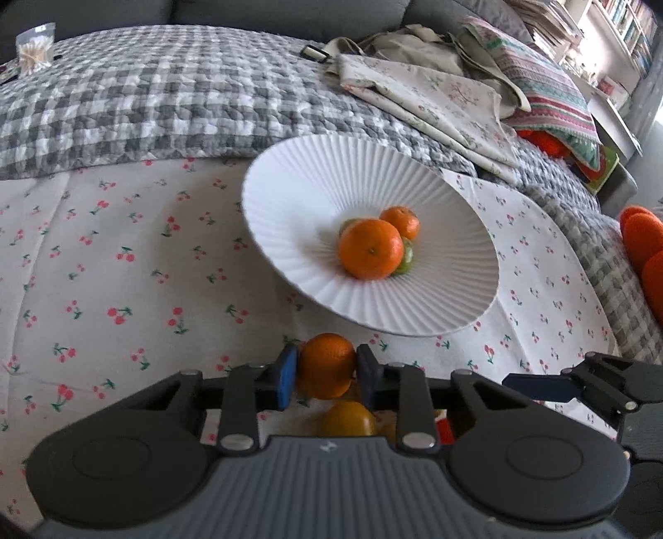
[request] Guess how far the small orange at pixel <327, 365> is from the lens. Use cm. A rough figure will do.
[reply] 14 centimeters
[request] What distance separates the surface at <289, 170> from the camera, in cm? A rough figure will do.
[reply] 24 centimeters
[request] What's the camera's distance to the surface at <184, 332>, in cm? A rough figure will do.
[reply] 17 centimeters
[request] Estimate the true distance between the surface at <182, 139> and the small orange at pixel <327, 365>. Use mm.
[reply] 240 millimeters
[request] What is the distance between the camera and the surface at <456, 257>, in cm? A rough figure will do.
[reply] 25 centimeters
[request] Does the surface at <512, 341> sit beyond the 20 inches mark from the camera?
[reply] no
